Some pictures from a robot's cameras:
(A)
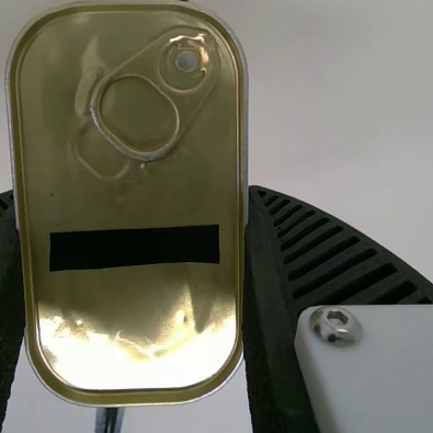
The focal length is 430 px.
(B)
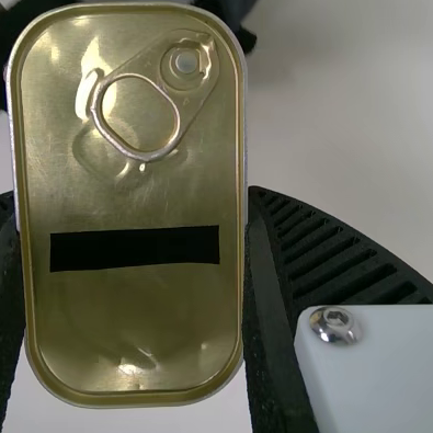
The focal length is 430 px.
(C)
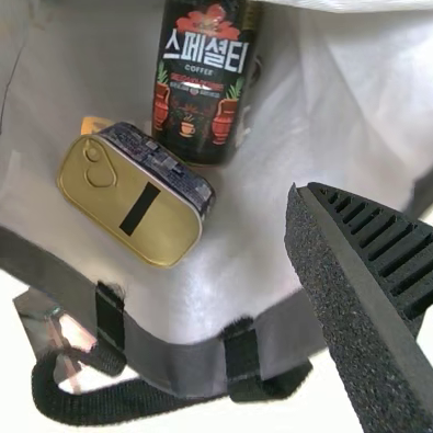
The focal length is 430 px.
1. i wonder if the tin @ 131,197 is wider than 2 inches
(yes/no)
yes
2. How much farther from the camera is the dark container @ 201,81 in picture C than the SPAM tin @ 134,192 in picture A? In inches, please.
7.4
